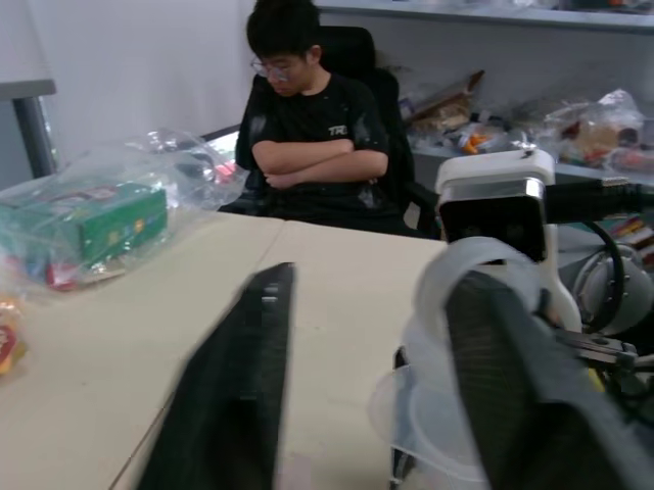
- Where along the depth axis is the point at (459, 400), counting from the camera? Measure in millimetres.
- about 94 millimetres
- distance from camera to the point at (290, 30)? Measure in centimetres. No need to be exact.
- about 92 centimetres
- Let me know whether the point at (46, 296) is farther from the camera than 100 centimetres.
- nope
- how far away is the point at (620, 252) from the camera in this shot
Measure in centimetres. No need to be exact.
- about 25 centimetres
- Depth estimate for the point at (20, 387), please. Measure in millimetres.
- about 344 millimetres
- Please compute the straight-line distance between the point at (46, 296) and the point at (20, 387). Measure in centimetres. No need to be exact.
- about 15 centimetres
